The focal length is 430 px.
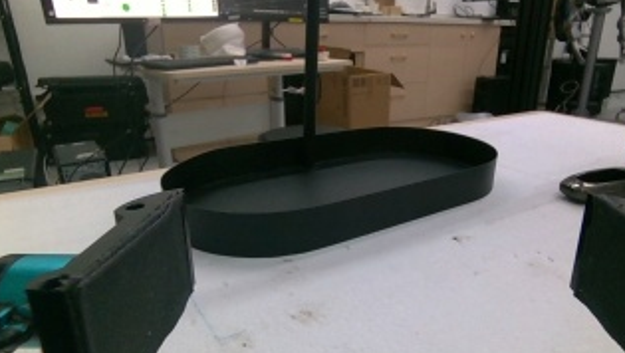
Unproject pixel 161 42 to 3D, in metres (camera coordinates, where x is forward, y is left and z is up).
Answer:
(1.969, 0.666, 0.594)

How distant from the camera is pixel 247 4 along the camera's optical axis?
1899 millimetres

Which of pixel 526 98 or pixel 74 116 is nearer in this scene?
pixel 526 98

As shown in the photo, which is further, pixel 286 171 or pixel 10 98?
pixel 10 98

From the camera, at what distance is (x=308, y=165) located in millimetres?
427

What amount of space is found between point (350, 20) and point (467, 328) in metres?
2.678

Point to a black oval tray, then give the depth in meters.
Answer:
(346, 219), 0.282 meters

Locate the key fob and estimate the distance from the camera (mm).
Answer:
(604, 185), 348 mm

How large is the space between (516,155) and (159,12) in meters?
1.527

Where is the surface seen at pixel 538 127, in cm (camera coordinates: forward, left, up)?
(61.5, -33.4, 7.2)

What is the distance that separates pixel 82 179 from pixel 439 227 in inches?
60.28

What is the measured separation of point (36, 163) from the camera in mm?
1474

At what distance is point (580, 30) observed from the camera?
3408mm

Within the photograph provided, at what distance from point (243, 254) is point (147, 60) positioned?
1.469 meters

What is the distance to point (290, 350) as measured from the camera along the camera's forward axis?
0.627 ft

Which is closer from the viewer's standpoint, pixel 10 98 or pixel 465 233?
pixel 465 233

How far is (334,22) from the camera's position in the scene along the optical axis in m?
2.643

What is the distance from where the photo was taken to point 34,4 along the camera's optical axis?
254.4 cm

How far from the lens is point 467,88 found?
3.262 metres
